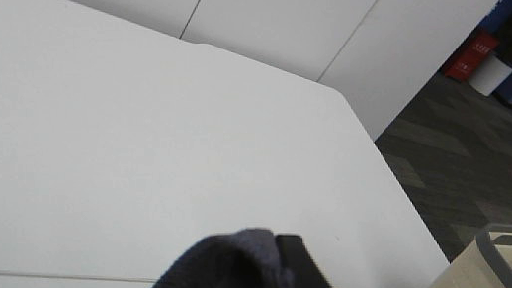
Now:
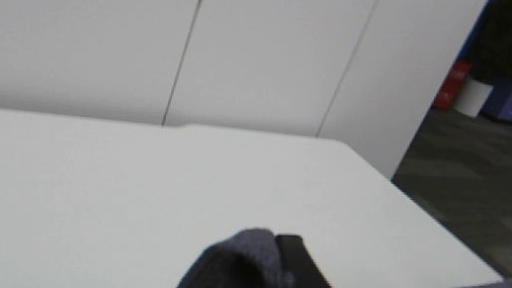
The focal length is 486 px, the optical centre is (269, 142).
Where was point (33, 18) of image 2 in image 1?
out of view
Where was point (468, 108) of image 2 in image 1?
[482, 85]
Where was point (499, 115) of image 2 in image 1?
[511, 100]
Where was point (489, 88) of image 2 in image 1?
[509, 70]
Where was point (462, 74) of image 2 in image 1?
[486, 49]
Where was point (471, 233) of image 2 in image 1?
[444, 203]
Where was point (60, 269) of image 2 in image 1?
[73, 142]
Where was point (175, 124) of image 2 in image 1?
[191, 40]
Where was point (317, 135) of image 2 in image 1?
[319, 80]
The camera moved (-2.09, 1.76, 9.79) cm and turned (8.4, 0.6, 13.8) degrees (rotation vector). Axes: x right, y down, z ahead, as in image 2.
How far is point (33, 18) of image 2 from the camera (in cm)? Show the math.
Match in image 1: out of view, so can't triangulate
Depth ≈ 76.3 cm
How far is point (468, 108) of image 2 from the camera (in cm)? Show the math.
Match in image 1: (482, 85)
Lens distortion: small
Without the rotation = (482, 85) rotated by (-8.4, -0.6, -13.8) degrees = (462, 108)
Shift in x = 462 − 468 = -6 px, too small to triangulate
Depth ≈ 521.8 cm
